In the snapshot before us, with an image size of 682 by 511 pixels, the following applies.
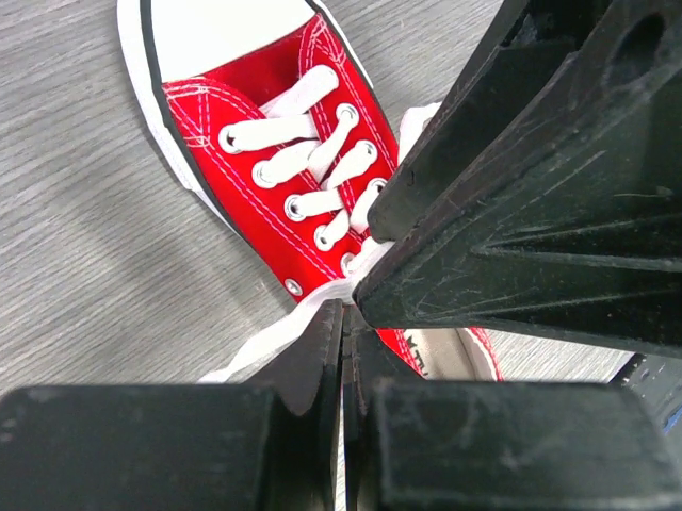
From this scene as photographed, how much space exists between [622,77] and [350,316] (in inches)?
3.50

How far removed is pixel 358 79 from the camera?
0.192m

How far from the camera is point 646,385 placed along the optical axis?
331 millimetres

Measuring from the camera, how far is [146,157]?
19.0cm

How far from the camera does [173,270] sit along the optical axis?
0.196 meters

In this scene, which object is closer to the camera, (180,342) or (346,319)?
(346,319)

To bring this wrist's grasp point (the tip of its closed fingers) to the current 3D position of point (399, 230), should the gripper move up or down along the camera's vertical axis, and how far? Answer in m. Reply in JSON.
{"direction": "up", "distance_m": 0.026}

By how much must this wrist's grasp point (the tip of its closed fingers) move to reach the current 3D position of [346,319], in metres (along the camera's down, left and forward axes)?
(-0.001, -0.002, -0.021)

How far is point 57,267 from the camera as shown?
178mm

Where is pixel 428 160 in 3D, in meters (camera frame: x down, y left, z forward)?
(-0.024, -0.022, 0.117)

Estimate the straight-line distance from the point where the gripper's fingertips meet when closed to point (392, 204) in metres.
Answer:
0.042

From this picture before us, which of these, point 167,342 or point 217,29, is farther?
point 167,342

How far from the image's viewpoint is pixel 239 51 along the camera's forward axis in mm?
161

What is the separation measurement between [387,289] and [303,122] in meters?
0.090

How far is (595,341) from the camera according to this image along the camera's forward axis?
0.319 feet

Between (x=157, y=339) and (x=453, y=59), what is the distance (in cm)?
20.8

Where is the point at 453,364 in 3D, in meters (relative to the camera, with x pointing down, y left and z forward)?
(0.055, -0.057, 0.231)

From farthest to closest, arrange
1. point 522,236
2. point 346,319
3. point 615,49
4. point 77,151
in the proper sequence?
point 77,151, point 346,319, point 522,236, point 615,49

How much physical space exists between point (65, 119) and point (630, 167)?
7.43 inches

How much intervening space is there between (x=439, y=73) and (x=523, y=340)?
0.165 metres

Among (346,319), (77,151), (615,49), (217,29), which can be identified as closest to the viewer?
(615,49)

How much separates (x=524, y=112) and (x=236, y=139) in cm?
10.6

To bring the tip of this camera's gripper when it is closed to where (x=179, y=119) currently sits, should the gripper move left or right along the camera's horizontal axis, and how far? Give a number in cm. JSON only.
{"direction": "left", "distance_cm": 5.5}

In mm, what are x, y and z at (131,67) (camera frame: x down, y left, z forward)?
(-66, 73, 162)

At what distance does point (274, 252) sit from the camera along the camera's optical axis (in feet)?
0.558

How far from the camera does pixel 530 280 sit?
99 mm
